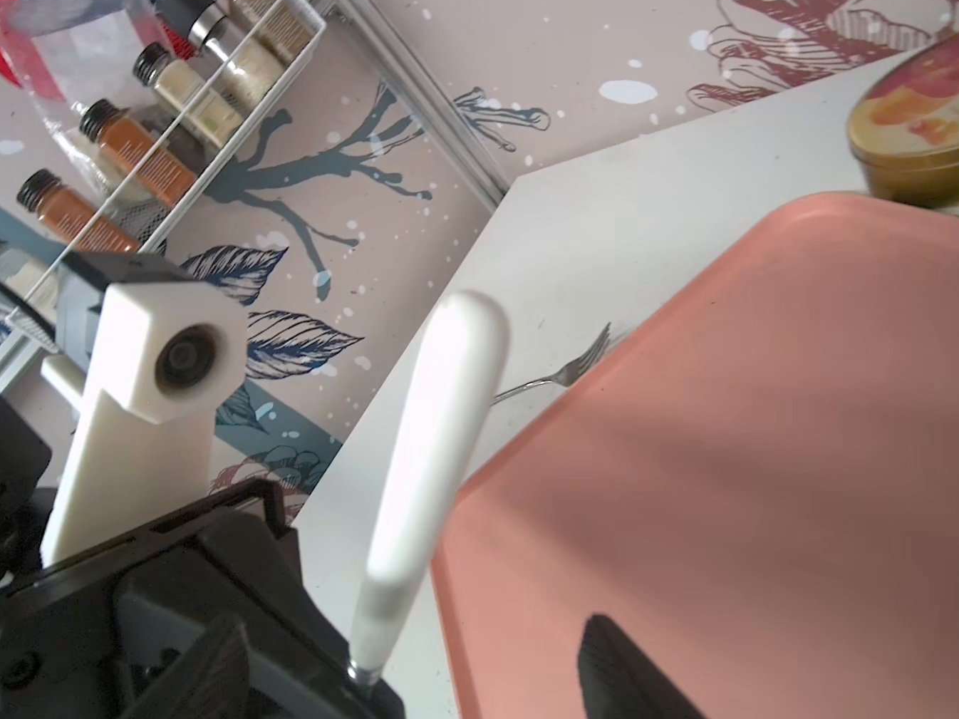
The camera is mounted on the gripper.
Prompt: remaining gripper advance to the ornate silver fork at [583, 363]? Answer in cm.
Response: 31.0 centimetres

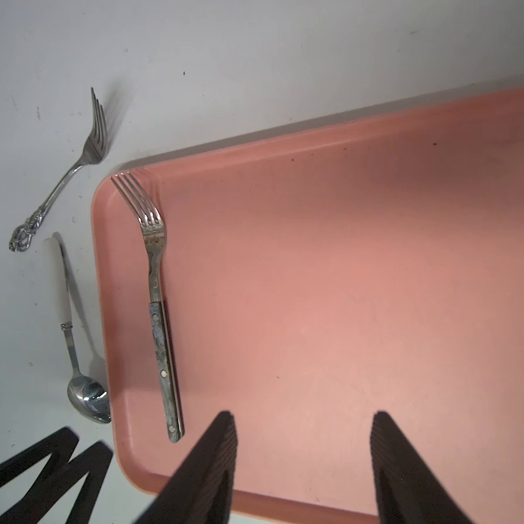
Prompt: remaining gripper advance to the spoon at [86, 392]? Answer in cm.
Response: 14.5 centimetres

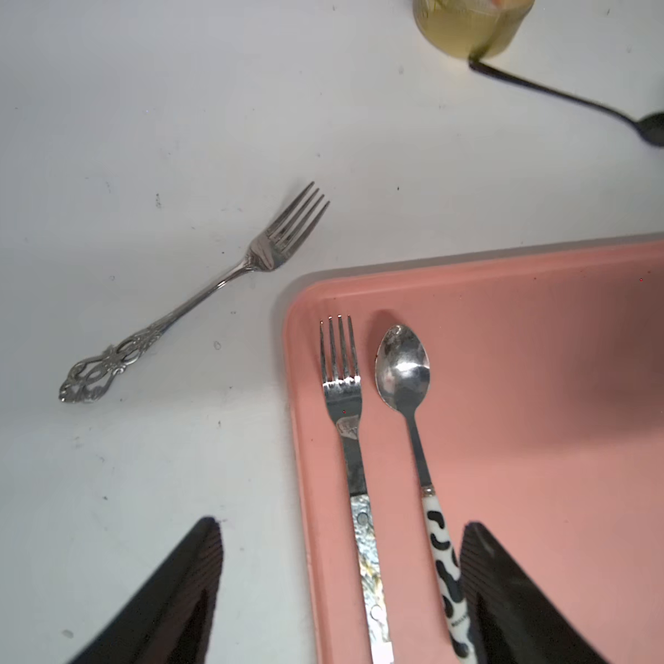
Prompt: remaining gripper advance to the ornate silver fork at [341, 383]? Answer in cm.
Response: 13.8 centimetres

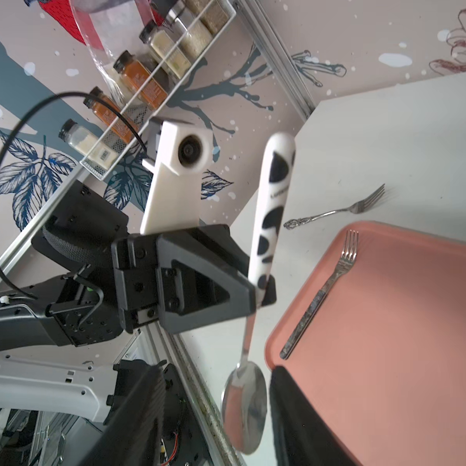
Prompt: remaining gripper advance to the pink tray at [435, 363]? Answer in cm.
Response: 13.3 centimetres

